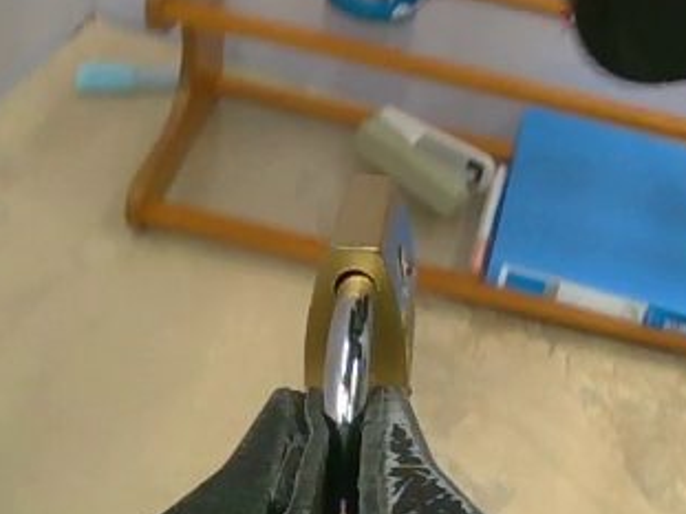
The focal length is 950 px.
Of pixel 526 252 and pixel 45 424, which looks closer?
pixel 45 424

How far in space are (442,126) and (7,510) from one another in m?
0.463

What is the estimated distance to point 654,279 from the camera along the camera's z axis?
65.3 cm

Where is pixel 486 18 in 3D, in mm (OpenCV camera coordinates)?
(117, -193, 762)

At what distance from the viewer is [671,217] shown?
70.8 cm

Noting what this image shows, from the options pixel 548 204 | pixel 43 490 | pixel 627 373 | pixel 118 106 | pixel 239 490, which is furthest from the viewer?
pixel 118 106

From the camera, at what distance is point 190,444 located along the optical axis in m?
0.555

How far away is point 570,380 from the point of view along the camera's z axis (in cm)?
62.4

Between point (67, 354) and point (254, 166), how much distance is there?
0.224 m

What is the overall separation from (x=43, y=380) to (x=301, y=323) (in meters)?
0.164

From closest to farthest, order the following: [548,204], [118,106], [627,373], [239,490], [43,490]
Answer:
[239,490], [43,490], [627,373], [548,204], [118,106]

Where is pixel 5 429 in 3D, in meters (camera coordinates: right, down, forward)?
(-0.190, 0.097, 0.547)

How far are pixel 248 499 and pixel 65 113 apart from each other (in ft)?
2.352

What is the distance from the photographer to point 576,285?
640 mm

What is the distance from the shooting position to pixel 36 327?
605mm

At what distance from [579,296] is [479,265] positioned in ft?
0.237

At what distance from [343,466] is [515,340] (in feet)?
1.811

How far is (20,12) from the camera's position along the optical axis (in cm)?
77.8

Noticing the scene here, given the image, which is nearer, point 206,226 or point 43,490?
point 43,490

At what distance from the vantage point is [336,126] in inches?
31.21

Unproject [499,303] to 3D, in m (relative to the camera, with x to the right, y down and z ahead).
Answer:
(0.109, 0.032, 0.652)

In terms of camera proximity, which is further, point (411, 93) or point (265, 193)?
point (411, 93)

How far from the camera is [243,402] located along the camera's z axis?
22.88 inches
